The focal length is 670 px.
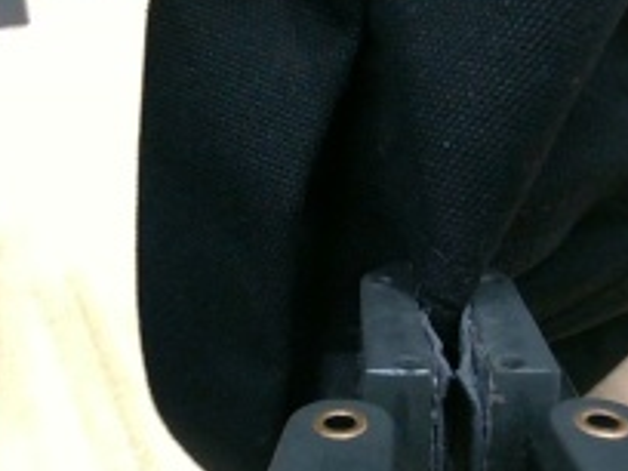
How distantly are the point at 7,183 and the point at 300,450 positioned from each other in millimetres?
277

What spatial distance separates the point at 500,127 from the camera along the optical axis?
0.082 metres

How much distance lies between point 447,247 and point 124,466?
0.519 ft

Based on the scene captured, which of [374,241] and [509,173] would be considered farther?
[374,241]

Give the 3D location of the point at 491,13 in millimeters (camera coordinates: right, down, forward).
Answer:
(20, -25, 77)

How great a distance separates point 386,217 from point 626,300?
0.087 metres

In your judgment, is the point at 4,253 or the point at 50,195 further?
the point at 50,195

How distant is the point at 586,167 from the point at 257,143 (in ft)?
0.189

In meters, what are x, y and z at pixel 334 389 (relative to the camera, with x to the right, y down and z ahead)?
(0.004, 0.028, 0.122)

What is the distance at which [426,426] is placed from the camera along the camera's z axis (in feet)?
0.257

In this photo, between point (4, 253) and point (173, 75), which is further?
point (4, 253)

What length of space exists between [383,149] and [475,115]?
16 millimetres

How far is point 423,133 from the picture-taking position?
85 millimetres

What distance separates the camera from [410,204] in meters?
0.093

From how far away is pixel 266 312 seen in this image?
108 millimetres

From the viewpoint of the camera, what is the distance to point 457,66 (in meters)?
0.080

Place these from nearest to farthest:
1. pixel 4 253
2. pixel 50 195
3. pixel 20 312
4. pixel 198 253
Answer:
pixel 198 253
pixel 20 312
pixel 4 253
pixel 50 195

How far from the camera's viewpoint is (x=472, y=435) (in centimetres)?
8.0

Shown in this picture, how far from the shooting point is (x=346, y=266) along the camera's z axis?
0.114 metres

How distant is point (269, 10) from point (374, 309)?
0.042m

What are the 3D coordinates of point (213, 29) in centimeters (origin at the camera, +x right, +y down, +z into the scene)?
(-1.2, -2.6, 8.8)

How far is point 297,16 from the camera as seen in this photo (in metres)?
0.085

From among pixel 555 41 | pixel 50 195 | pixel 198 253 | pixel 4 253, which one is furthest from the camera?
pixel 50 195
